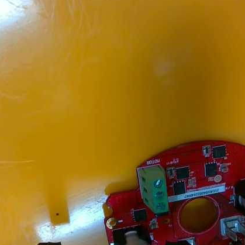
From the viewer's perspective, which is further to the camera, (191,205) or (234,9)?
(191,205)

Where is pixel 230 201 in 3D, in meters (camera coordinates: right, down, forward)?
(0.055, 0.040, 0.115)

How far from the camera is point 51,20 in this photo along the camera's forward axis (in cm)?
8.4

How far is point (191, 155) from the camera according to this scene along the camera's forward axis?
106 mm

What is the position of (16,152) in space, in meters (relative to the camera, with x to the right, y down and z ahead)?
(-0.046, 0.013, 0.096)

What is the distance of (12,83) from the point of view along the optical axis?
8.8cm

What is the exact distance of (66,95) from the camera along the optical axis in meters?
0.09

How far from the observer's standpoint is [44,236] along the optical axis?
11.0 cm

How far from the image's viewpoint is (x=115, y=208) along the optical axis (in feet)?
0.35

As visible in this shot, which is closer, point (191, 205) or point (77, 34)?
point (77, 34)

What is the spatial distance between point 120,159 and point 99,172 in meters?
0.01

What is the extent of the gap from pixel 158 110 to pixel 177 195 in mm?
43

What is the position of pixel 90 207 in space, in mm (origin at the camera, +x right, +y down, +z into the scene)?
(-16, 42, 109)

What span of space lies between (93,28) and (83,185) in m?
0.07

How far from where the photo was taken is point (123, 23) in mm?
88

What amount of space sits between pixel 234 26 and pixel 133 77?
0.146ft

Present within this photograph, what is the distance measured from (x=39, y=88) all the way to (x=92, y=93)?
0.02 m

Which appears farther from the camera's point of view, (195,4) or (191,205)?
(191,205)

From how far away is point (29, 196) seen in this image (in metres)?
0.10

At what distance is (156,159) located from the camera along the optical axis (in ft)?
0.34

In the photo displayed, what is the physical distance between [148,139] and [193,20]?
0.05 meters
